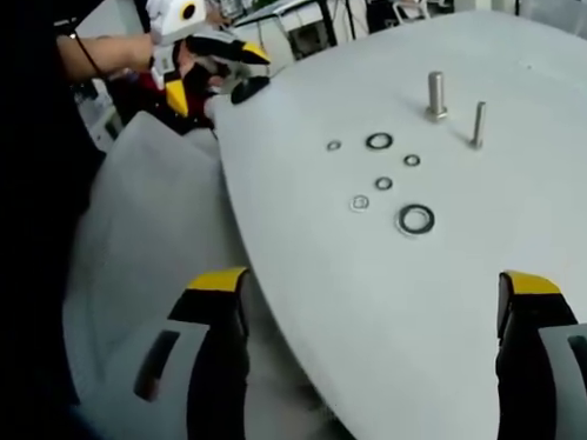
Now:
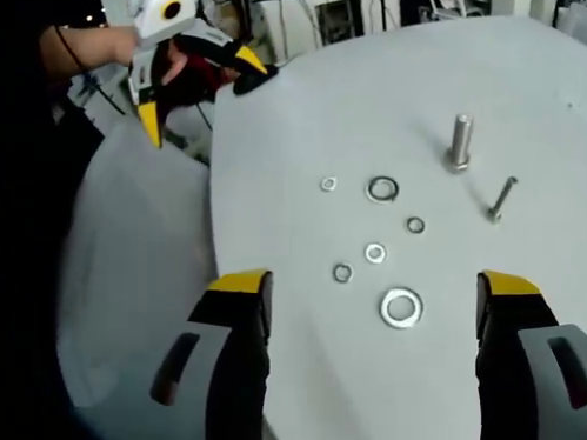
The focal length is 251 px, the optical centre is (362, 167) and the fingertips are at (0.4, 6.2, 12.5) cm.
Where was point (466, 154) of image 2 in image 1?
[443, 106]
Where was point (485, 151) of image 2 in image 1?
[460, 103]
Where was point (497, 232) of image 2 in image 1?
[480, 157]
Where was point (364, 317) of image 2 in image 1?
[383, 231]
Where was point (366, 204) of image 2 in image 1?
[368, 153]
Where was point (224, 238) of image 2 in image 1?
[245, 204]
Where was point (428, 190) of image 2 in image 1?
[417, 135]
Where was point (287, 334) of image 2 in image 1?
[316, 263]
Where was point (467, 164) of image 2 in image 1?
[446, 113]
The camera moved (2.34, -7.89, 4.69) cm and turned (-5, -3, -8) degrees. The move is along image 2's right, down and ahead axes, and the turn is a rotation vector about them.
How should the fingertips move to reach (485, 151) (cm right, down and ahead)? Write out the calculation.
Same point in image 1: (460, 103)
Lens distortion: small
With the camera's turn undone = (460, 103) rotated by (5, 3, 8) degrees = (488, 93)
Disparity in y = 93 - 151 = -58 px
Pixels from centre = 93 - 167 = -74 px
Depth = (focal length * move down - pixels from centre * move ahead) / disparity = (251 * (-7.89) - (-74) * 4.69) / (-58) = (-1980.39 - (-347.06)) / (-58) = -1633.33 / (-58) = 28.2 cm
Right of the camera ~ 15.2 cm
Down from the camera ~ -1.9 cm
Offset = (right, down, depth) - fingertips = (15.2, -1.9, 28.2) - (0.4, 6.2, 12.5) = (14.8, -8.1, 15.7) cm
Would closing now pinch that exact spot? no
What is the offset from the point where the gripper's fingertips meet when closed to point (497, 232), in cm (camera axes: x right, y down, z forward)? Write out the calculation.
Same point in image 1: (480, 157)
Lens distortion: too large to triangulate
Depth ~ 21.1 cm
Right of the camera ~ 13.0 cm
Down from the camera ~ 6.3 cm
Offset = (right, down, depth) - fingertips = (13.0, 6.3, 21.1) - (0.4, 6.2, 12.5) = (12.6, 0.1, 8.6) cm
Would closing now pinch that exact spot? no
